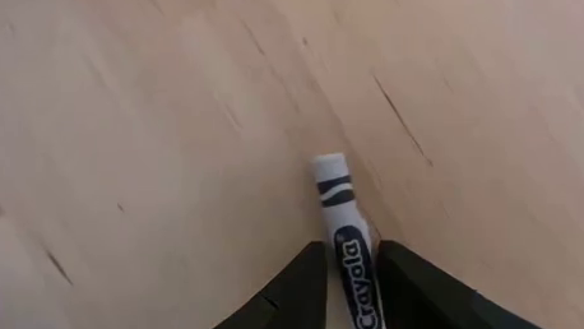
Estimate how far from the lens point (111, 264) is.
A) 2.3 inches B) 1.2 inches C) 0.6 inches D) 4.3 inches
D)

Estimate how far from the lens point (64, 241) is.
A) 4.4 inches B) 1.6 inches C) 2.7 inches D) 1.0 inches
A)

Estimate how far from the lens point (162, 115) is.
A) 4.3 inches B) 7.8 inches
A)

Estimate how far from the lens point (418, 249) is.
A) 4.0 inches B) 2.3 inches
A)

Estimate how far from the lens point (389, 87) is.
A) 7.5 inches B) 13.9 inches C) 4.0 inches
C)

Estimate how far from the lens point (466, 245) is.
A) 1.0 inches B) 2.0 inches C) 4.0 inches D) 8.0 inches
C)

